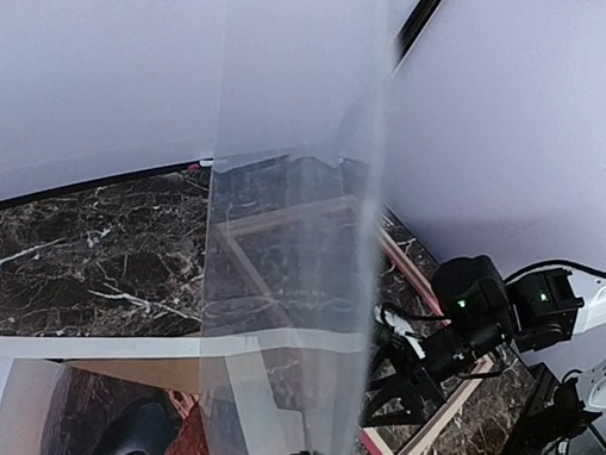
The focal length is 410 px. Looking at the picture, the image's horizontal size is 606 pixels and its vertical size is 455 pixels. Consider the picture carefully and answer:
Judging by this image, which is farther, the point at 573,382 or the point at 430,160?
the point at 430,160

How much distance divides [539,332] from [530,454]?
0.35 m

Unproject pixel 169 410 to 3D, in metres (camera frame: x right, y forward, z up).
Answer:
(-0.144, 0.392, -0.194)

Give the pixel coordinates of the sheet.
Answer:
[292, 262]

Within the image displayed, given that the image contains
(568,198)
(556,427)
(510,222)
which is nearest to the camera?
(556,427)

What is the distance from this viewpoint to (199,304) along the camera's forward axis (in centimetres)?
51.2

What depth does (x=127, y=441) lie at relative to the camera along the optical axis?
1.141 ft

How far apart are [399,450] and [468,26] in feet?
2.62

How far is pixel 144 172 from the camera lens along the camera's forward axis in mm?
627

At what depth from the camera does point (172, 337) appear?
46.0cm

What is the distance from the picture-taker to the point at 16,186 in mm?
477

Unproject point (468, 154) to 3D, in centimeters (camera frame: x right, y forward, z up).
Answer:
(35.3, 81.8, 16.0)

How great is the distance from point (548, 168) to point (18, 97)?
883 mm

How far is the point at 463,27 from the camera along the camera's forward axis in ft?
2.47

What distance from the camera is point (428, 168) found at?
0.89 m

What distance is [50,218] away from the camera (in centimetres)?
48.6

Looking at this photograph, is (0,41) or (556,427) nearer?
(0,41)

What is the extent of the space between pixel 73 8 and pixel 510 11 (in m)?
0.76
